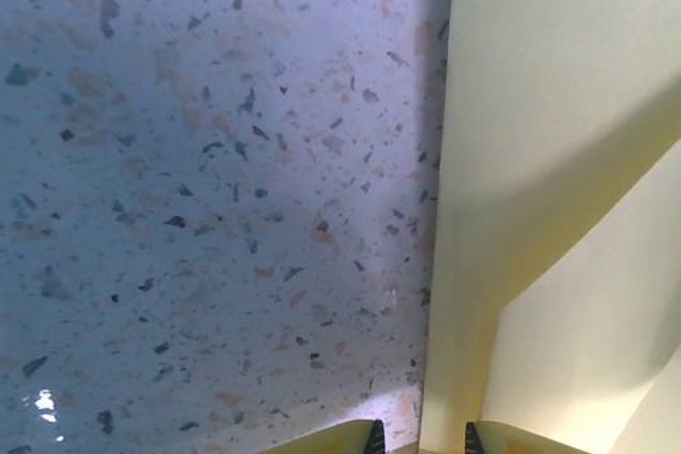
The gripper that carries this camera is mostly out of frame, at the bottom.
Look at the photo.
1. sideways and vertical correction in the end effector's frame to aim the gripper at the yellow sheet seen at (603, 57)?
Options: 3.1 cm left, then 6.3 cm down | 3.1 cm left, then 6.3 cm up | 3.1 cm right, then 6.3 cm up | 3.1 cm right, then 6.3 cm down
3.1 cm right, then 6.3 cm up
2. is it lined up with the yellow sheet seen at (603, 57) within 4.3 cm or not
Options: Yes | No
No
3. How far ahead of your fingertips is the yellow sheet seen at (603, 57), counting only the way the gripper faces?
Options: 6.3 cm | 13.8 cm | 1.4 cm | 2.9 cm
2.9 cm
